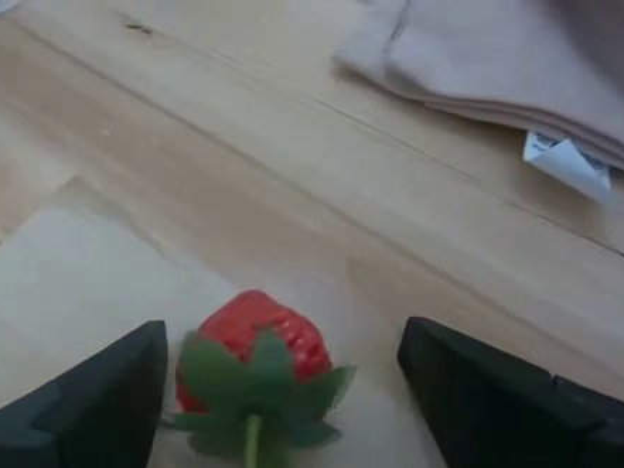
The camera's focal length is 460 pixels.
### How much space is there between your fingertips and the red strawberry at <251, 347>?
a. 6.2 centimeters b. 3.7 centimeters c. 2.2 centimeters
c. 2.2 centimeters

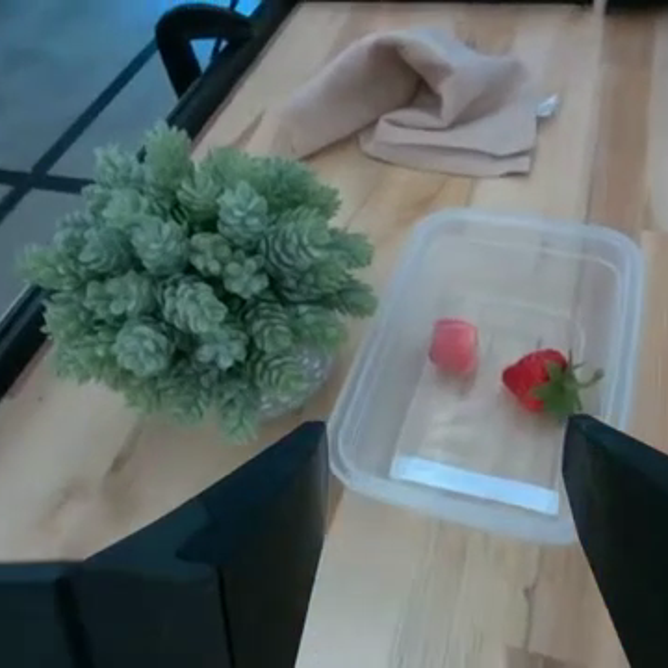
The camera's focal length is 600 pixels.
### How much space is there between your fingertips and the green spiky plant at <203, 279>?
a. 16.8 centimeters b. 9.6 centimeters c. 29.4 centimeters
a. 16.8 centimeters

